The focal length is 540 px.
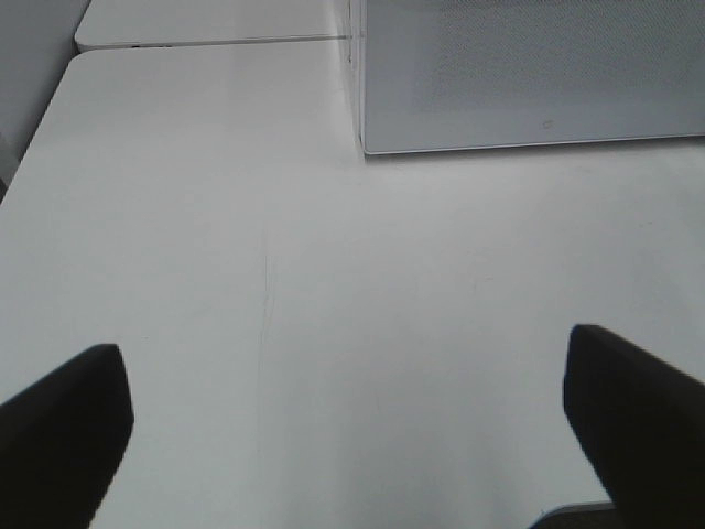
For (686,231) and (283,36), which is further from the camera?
(283,36)

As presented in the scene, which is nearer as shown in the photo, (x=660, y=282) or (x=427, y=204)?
(x=660, y=282)

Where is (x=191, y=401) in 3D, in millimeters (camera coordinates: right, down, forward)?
(-114, 115, 391)

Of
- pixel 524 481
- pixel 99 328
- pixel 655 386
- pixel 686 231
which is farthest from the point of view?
pixel 686 231

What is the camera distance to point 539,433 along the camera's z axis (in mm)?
369

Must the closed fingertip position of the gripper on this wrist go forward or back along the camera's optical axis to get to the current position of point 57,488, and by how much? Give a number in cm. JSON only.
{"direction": "back", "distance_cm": 2.7}

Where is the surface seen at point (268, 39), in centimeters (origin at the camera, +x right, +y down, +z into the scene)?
(-10.6, -25.9, 70.2)

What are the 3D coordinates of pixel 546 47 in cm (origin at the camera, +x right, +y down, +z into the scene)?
(16.7, -16.4, 46.6)

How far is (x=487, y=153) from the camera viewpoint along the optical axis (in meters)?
0.55

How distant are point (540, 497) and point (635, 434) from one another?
0.935ft

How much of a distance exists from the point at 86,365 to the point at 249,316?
0.33m

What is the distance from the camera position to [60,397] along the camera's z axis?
95 mm

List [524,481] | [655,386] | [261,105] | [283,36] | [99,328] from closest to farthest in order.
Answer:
[655,386], [524,481], [99,328], [261,105], [283,36]

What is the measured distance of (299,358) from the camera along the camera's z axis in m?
0.41

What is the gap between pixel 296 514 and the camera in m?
0.34

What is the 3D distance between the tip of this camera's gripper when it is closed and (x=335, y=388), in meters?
0.28

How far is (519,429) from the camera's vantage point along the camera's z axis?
37.2cm

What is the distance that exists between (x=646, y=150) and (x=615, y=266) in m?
0.16

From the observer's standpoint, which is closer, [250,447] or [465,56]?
[250,447]

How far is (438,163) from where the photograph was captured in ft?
1.78

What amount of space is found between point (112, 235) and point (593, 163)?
0.46 m

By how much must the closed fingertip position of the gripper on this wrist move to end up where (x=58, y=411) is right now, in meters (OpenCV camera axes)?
(-0.050, -0.002, -0.027)

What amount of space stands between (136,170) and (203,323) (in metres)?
0.21

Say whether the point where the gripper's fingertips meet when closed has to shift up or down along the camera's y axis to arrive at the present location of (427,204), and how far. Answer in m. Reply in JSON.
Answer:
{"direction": "up", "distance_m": 0.065}

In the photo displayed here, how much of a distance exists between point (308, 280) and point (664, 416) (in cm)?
37.8

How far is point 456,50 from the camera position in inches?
17.93

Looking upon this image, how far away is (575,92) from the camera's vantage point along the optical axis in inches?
19.76
